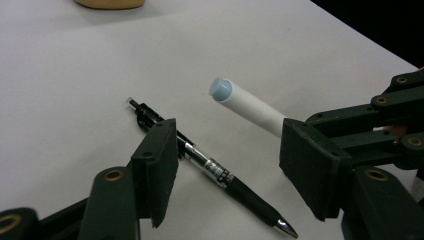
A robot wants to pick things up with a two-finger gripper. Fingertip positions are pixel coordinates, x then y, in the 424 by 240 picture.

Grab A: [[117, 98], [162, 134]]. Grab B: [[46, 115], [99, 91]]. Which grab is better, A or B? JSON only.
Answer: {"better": "A", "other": "misses"}

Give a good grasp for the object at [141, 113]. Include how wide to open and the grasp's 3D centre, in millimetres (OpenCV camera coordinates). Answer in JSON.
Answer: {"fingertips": [[120, 129], [156, 103]], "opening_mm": 36, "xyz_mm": [-55, -3, 165]}

